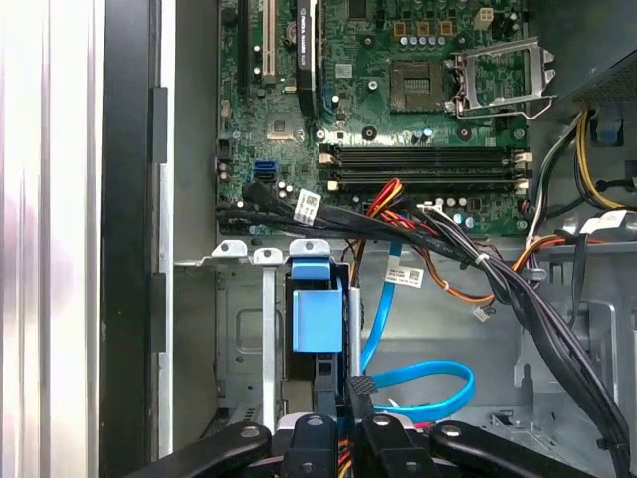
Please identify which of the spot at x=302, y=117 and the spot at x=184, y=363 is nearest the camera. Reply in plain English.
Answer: Between the spot at x=302, y=117 and the spot at x=184, y=363, the one that comes first in depth is the spot at x=184, y=363.
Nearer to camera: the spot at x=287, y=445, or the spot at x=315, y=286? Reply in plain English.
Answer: In the depth comparison of the spot at x=287, y=445 and the spot at x=315, y=286, the closer one is the spot at x=287, y=445.
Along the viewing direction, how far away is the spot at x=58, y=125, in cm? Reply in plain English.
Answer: The spot at x=58, y=125 appears at a camera distance of 33.6 centimetres.
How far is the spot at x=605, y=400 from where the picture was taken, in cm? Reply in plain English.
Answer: The scene depth at the spot at x=605, y=400 is 19.3 centimetres.
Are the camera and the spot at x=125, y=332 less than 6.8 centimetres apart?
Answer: Nope
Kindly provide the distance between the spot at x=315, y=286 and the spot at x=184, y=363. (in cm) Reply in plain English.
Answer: The spot at x=315, y=286 and the spot at x=184, y=363 sit about 11.2 centimetres from each other.
